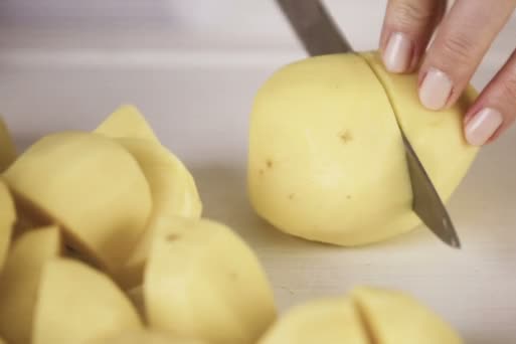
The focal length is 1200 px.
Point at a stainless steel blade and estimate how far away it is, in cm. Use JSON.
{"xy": [428, 200], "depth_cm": 41.6}
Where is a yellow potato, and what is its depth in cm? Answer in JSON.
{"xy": [345, 150], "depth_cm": 41.4}
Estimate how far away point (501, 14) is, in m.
0.426
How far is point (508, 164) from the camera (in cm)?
48.7
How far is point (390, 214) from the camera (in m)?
0.424
